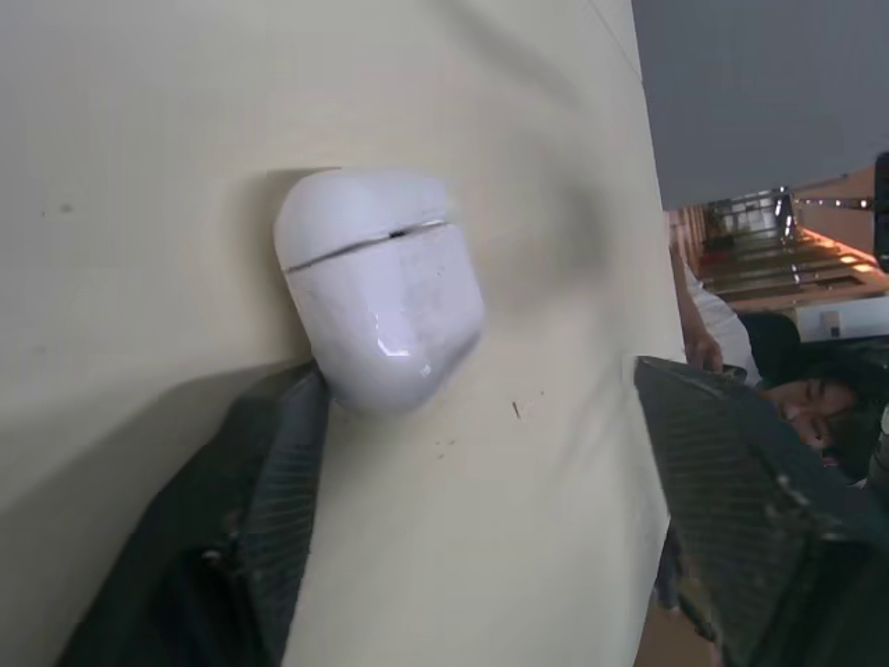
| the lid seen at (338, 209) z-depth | 8 centimetres. |
